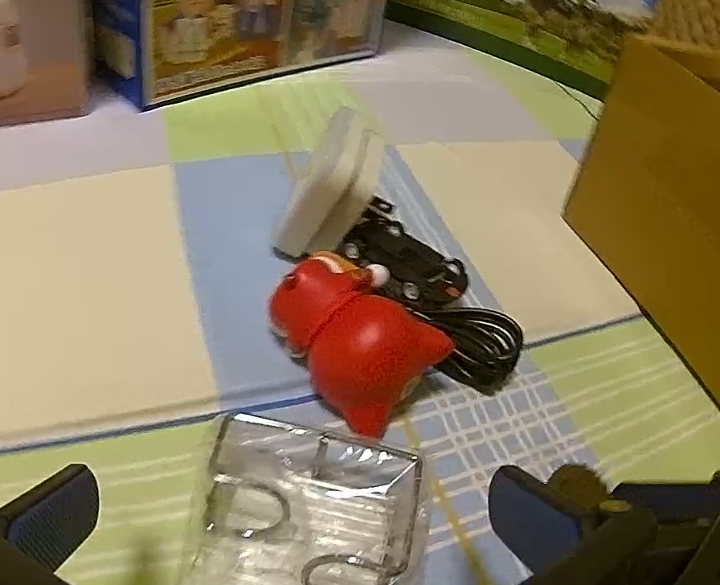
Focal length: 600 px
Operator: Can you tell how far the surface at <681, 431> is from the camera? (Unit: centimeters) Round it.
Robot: 26
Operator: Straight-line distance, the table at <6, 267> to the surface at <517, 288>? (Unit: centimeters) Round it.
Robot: 27
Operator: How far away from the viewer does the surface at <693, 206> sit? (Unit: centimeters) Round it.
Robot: 27
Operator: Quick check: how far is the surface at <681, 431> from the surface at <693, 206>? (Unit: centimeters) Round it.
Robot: 11
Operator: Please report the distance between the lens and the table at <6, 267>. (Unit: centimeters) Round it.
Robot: 26
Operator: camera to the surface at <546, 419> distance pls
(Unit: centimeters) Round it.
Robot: 26
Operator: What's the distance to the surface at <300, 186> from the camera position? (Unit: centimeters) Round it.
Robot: 27
